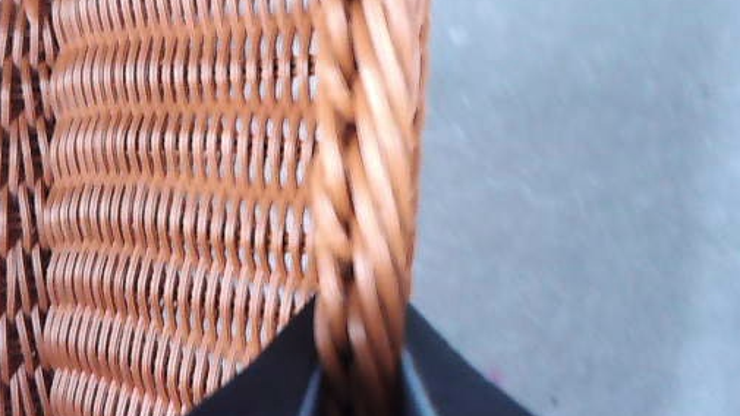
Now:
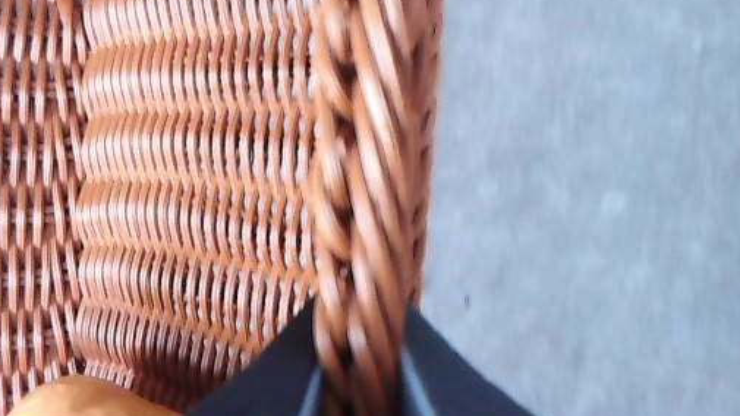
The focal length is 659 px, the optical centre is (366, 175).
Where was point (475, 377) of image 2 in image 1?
on the gripper
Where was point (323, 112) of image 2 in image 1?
moved
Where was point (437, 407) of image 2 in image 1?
on the gripper
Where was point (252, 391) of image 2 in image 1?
on the gripper
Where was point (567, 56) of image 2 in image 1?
hidden
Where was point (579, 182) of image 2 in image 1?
hidden
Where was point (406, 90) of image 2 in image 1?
moved
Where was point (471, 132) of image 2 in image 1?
hidden
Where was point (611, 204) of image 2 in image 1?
hidden
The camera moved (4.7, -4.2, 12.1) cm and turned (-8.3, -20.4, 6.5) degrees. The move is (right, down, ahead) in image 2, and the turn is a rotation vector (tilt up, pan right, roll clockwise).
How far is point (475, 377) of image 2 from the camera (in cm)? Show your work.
In image 1: it moves with the camera, so can't triangulate
Depth ≈ 9.4 cm
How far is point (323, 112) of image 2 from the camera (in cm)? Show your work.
In image 1: it moved, so can't triangulate
Depth ≈ 9.8 cm
